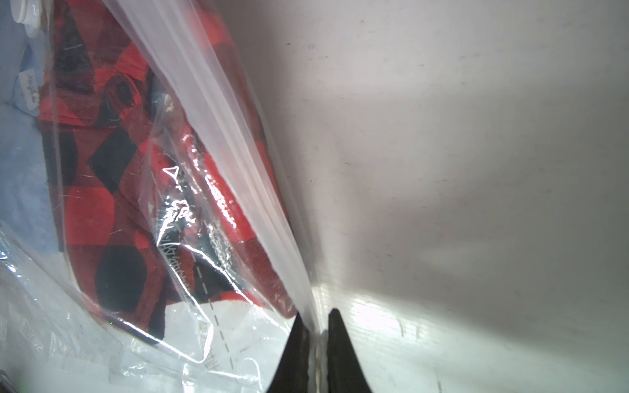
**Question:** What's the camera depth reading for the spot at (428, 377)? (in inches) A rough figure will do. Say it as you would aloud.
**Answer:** four inches

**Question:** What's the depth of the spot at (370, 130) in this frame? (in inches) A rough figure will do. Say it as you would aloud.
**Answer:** four inches

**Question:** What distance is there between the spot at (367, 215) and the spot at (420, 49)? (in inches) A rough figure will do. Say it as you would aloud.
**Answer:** three inches

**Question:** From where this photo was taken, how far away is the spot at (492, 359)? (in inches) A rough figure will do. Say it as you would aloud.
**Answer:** four inches

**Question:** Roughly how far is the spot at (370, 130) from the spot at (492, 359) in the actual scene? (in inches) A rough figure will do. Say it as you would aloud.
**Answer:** four inches

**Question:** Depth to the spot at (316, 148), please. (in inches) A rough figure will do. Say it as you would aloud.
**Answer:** five inches

